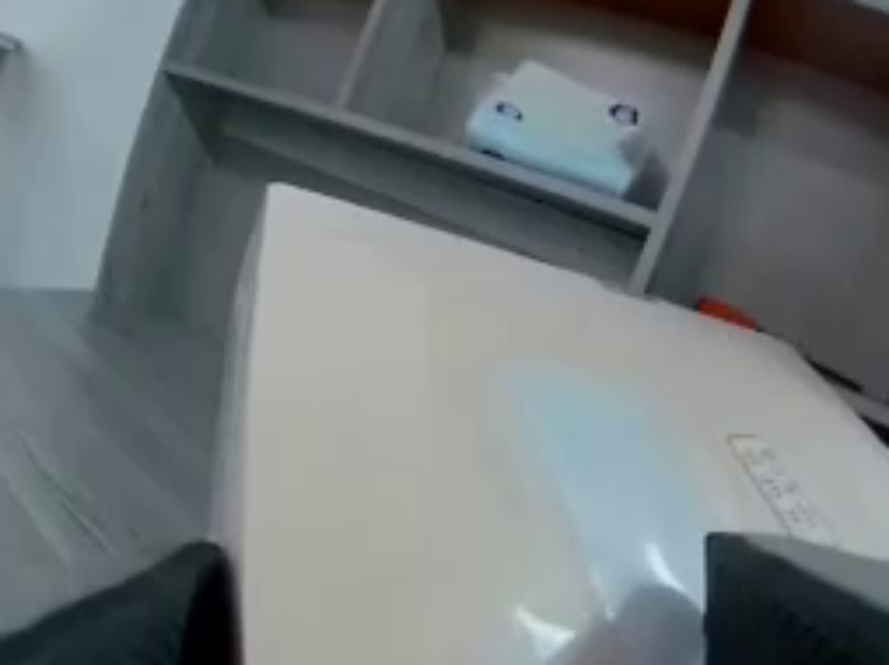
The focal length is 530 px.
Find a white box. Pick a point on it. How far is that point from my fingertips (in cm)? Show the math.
Where the fingertips would meet: at (515, 541), depth ≈ 11.0 cm
White box: at (561, 127), depth ≈ 40.3 cm
Forward = object depth - fingertip depth = 40.3 - 11.0 = 29.3 cm
Right of the fingertips ≈ 5.7 cm
Down from the fingertips ≈ -18.8 cm
Total distance = √(forward² + right² + down²) = √(29.3² + 5.7² + (-18.8)²) = 35.3 cm
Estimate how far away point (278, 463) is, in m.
0.094
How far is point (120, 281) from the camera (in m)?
0.634
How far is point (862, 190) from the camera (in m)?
0.416
